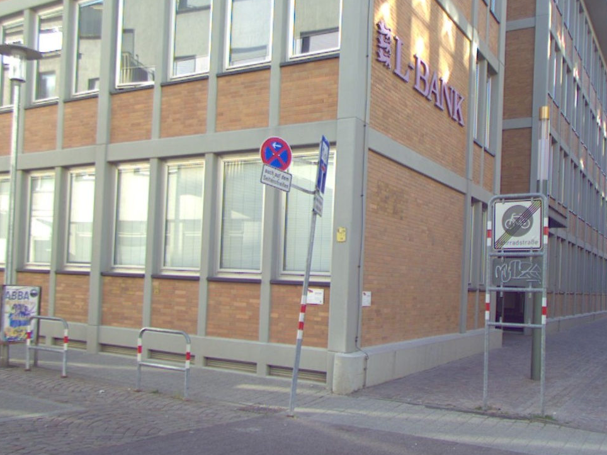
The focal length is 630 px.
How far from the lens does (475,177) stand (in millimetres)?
13964

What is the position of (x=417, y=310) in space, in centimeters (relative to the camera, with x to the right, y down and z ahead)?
(204, 143, 1103)

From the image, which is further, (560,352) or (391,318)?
(560,352)

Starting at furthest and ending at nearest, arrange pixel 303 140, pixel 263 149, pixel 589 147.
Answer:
pixel 589 147 → pixel 303 140 → pixel 263 149

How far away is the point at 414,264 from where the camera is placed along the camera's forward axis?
10.9m

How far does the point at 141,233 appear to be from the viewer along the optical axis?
11182 millimetres

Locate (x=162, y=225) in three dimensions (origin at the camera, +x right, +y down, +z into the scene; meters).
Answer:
(-2.45, -0.02, 10.98)

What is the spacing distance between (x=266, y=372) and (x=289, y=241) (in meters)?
1.96

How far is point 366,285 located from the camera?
368 inches

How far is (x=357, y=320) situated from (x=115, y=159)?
5.52m

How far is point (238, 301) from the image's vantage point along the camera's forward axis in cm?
985

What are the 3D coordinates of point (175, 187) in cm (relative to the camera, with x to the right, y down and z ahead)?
(-219, -65, 1091)

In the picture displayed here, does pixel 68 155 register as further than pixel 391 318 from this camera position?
Yes

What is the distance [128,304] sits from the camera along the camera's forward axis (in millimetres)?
11118

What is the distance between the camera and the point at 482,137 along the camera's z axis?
47.9ft

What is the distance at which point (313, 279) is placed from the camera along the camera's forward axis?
9216mm

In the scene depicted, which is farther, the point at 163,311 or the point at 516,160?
the point at 516,160

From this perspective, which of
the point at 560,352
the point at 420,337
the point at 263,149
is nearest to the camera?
the point at 263,149

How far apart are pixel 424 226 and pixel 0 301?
23.4 feet

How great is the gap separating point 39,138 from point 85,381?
19.3 ft

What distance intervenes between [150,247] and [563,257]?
17884 millimetres

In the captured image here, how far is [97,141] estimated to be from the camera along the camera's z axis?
11.7m

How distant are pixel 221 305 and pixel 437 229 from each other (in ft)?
14.8
